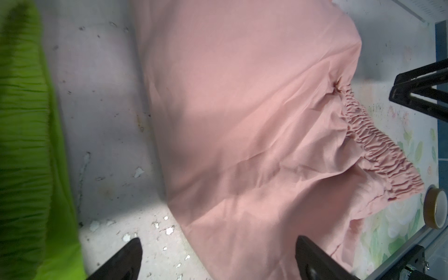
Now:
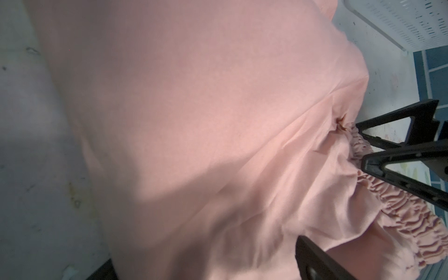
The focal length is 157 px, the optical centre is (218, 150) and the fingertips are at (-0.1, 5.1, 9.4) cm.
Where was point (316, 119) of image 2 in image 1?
[313, 81]
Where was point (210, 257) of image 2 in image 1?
[225, 178]
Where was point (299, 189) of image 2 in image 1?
[295, 138]
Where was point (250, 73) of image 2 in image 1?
[257, 39]
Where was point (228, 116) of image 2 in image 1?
[242, 72]
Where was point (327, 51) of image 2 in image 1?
[318, 22]
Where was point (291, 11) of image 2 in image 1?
out of view
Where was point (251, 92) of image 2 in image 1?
[257, 55]
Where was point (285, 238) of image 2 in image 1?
[281, 170]
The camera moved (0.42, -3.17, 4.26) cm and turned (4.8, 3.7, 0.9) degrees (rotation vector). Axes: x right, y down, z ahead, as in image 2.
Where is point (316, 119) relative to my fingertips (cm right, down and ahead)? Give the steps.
Same point in image 1: (313, 81)
Lens distortion: small, but non-square pixels can throw off triangulation
Estimated depth ≈ 13.1 cm
Right of the camera ≈ 8.2 cm
Down from the camera ≈ -2.4 cm
From the fingertips = (right, down, depth) − fingertips = (8.2, -2.4, 13.1) − (-0.1, 5.1, 9.4) = (8.3, -7.5, 3.7) cm
Between the fingers? no
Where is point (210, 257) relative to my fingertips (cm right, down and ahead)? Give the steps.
Same point in image 1: (225, 178)
Lens distortion: small
Without the rotation = (225, 178) rotated by (-4.8, -3.7, -0.9) degrees = (215, 192)
Shift in y = 192 − 257 = -65 px
Pixels from centre = 192 − 150 = 42 px
Depth = (focal length × move down − pixels from centre × move ahead) ÷ shift = (157 × (-3.17) − 42 × 4.26) ÷ (-65) = (-497.69 − 178.92) ÷ (-65) = -676.61 ÷ (-65) = 10.4 cm
Right of the camera ≈ -0.5 cm
Down from the camera ≈ 6.6 cm
From the fingertips = (right, down, depth) − fingertips = (-0.5, 6.6, 10.4) − (-0.1, 5.1, 9.4) = (-0.4, 1.5, 1.0) cm
Between the fingers? maybe
